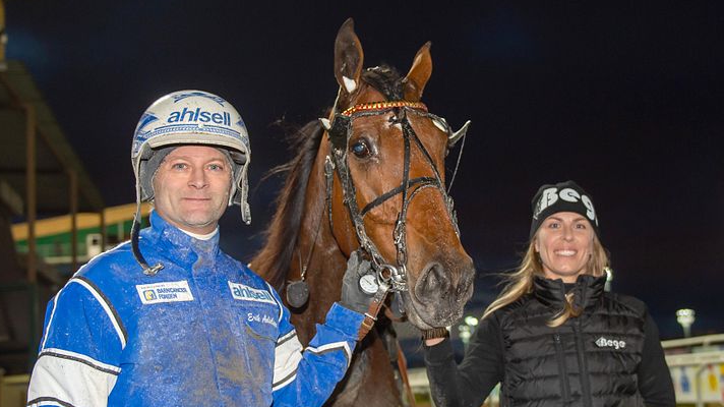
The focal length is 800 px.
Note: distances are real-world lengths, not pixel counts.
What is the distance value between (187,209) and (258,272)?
1.49 meters

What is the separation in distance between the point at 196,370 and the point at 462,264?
1056 millimetres

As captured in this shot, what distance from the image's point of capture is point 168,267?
216 centimetres

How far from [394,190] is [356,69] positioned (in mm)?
704

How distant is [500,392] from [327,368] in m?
1.17

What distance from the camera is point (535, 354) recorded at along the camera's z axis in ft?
10.5

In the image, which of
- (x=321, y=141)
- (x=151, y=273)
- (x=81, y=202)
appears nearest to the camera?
(x=151, y=273)

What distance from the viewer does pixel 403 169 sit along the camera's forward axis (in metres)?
3.06

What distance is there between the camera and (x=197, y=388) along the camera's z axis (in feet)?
6.71

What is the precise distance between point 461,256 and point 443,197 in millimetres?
302

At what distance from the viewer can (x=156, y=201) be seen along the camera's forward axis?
226 cm

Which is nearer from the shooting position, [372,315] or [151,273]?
[151,273]

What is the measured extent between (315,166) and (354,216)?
0.62m

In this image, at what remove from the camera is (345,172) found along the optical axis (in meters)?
3.28

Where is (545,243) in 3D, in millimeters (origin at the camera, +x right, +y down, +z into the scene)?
(795, 174, 3491)

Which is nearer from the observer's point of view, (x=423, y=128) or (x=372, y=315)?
(x=372, y=315)

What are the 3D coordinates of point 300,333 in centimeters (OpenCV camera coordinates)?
(-27, 57, 353)

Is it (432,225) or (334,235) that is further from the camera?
(334,235)

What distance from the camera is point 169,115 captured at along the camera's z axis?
233 centimetres

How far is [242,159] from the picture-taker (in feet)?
8.45

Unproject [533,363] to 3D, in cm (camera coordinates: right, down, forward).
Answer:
(68, 63, 319)

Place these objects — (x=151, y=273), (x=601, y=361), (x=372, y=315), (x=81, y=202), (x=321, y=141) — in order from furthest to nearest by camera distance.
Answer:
(x=81, y=202) > (x=321, y=141) > (x=601, y=361) > (x=372, y=315) > (x=151, y=273)

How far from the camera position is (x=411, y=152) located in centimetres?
310
